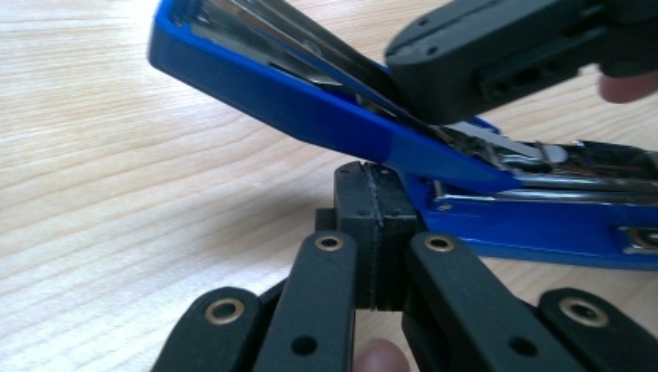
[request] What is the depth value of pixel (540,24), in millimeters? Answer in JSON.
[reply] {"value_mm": 66}
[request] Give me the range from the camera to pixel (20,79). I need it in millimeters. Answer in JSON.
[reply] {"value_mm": 130}
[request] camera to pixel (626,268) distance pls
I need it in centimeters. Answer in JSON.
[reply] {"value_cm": 13.4}
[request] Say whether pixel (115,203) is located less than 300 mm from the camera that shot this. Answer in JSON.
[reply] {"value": true}
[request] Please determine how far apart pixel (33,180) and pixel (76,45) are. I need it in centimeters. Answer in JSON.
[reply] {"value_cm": 7.1}
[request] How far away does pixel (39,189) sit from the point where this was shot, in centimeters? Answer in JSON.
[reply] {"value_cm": 10.8}
